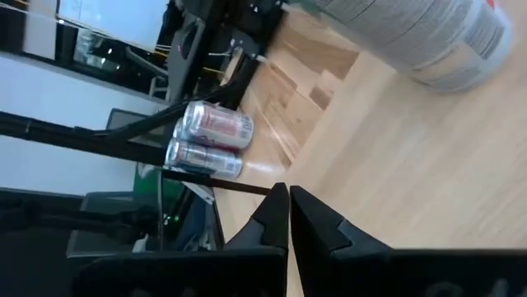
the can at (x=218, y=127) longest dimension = 5.0 in
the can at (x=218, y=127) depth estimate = 18.6 in
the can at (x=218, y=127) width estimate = 2.9 in
